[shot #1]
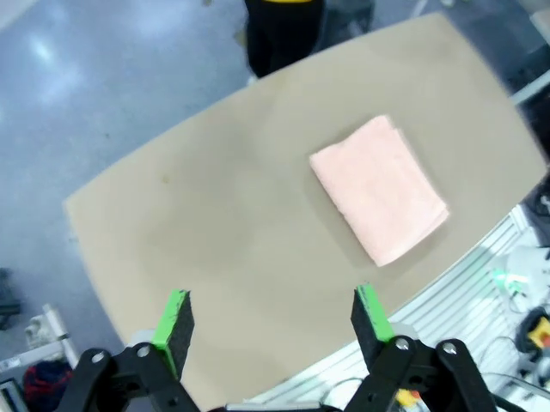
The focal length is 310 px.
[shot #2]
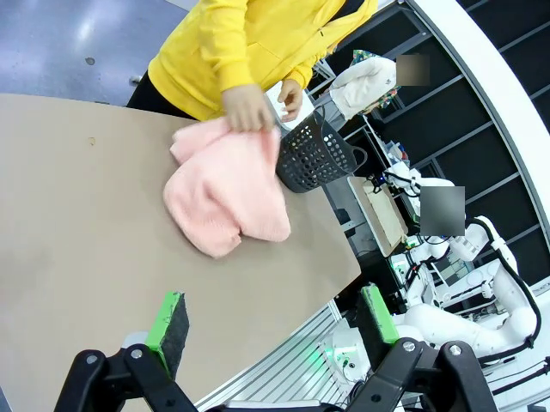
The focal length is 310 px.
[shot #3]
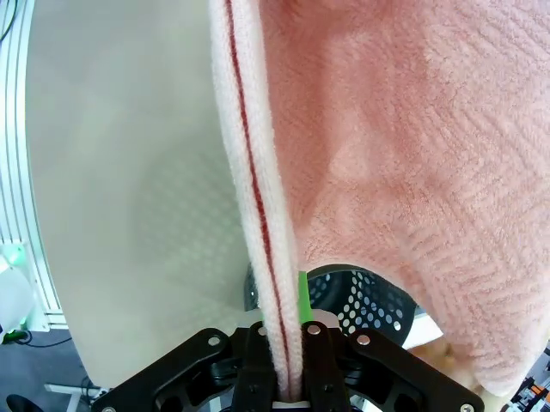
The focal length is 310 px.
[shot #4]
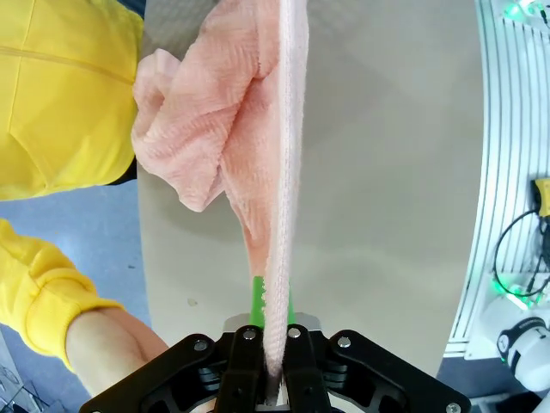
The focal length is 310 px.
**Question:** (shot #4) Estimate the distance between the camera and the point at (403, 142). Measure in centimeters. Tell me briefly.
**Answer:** The point at (403, 142) sits about 44.8cm away.

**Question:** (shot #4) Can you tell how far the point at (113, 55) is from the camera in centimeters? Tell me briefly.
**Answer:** Somewhere near 42.1cm.

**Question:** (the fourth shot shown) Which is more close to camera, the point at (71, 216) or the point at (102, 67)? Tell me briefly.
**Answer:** It looks like the point at (102, 67) is nearer.

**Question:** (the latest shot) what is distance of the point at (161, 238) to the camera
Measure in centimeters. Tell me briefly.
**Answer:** The point at (161, 238) sits about 55.2cm away.

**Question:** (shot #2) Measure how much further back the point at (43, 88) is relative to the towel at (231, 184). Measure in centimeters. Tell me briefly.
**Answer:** Roughly 69.8cm.

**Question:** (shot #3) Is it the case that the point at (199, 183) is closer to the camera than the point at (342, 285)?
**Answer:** yep

